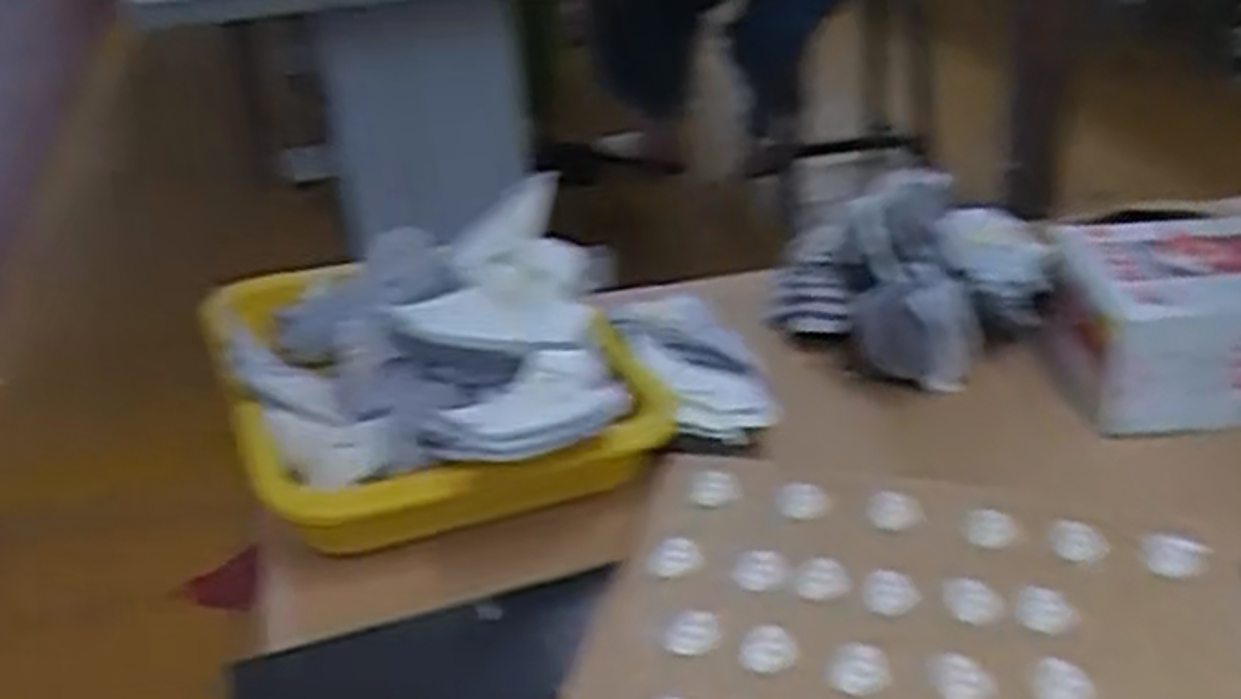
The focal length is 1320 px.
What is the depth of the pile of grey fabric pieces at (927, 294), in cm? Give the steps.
Endpoints: (817, 223), (1036, 325)
True size ≈ 13.4 cm
Size in pixels = √((1036 - 817)² + (325 - 223)²) = 242 px
Distance from the camera = focal length · true size / size in pixels = 1320 · 13.4 / 242 = 73.1 cm
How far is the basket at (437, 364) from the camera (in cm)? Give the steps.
Endpoints: (237, 450), (607, 319)
True size ≈ 19.5 cm
Size in pixels = √((607 - 237)² + (450 - 319)²) = 393 px
Distance from the camera = focal length · true size / size in pixels = 1320 · 19.5 / 393 = 65.5 cm
